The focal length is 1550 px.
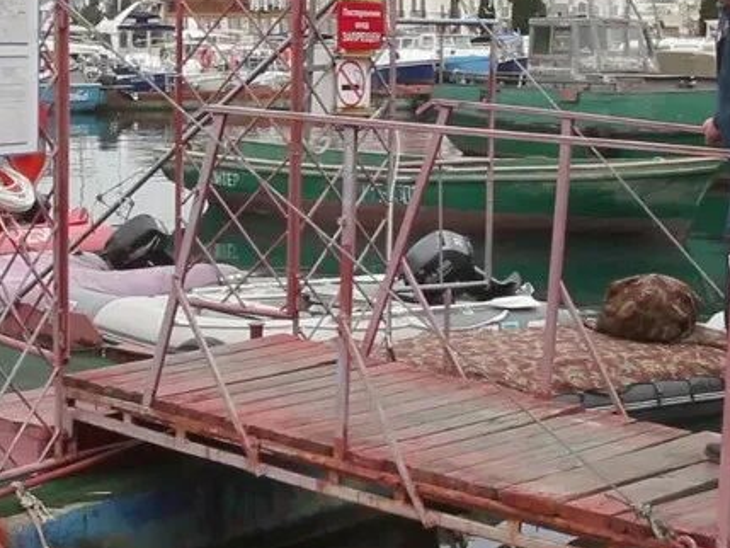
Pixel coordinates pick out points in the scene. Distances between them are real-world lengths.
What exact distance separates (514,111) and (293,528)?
7.54ft

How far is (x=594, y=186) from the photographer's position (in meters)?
20.7

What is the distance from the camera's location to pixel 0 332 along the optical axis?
27.5 feet

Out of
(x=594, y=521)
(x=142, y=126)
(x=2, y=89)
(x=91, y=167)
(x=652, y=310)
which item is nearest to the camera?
(x=594, y=521)

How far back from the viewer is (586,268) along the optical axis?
19557mm

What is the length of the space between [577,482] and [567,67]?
21719 millimetres

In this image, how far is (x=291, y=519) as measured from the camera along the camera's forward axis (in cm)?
763

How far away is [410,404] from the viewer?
6470 millimetres

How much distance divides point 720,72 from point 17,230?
3.34 metres

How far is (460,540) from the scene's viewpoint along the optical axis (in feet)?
23.9

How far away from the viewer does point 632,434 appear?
597cm

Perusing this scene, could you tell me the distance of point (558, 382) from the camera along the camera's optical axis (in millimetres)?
8720

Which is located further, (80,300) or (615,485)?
(80,300)

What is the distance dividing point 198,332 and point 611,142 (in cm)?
202

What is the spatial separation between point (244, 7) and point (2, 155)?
351cm

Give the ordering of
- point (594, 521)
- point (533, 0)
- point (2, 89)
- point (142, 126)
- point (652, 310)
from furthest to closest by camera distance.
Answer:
point (533, 0) > point (142, 126) > point (652, 310) > point (2, 89) > point (594, 521)

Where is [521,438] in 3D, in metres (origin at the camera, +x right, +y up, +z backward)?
(0.60, -0.63, -5.98)

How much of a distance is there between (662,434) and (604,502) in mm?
982

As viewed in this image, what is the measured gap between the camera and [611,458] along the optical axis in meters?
5.64

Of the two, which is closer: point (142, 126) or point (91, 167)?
point (91, 167)

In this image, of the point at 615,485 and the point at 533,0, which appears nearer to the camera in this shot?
the point at 615,485

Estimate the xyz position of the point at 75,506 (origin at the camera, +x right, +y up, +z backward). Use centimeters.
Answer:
(-119, -95, -646)

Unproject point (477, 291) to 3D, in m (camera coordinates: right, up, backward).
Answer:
(0.86, -0.14, -11.85)
